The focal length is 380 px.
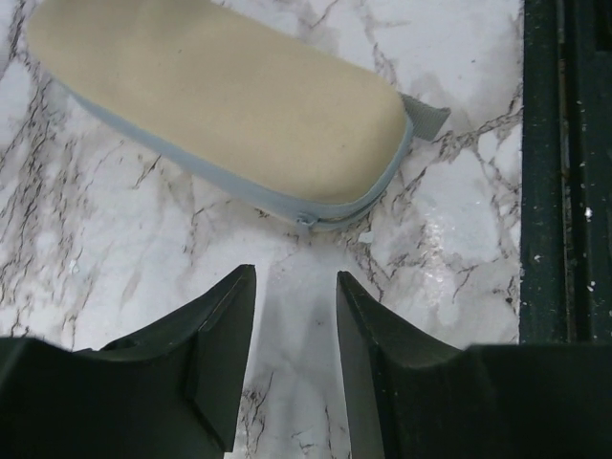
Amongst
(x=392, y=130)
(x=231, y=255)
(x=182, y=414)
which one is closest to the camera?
(x=182, y=414)

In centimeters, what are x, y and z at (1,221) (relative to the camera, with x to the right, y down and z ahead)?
(-16.4, -0.7, 19.7)

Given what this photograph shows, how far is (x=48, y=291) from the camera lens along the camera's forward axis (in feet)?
0.61

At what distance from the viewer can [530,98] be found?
0.20m

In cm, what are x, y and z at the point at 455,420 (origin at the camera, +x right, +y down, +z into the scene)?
(1.4, 1.8, 3.6)

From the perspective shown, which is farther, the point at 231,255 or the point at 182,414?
the point at 231,255

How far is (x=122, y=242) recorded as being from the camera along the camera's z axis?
7.47 inches

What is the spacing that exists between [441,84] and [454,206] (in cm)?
7.2

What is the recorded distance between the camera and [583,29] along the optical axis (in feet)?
0.69

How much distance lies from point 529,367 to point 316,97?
132 millimetres

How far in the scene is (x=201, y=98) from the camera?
0.15m

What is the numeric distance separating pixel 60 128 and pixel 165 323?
183 mm

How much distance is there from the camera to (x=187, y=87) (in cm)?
14.8

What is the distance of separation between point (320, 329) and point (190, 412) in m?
0.10

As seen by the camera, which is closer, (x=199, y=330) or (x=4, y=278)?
(x=199, y=330)

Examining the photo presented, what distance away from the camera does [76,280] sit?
18.5 cm

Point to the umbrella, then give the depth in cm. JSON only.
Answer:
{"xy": [220, 105], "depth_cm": 14.5}

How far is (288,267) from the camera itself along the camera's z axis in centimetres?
18.1
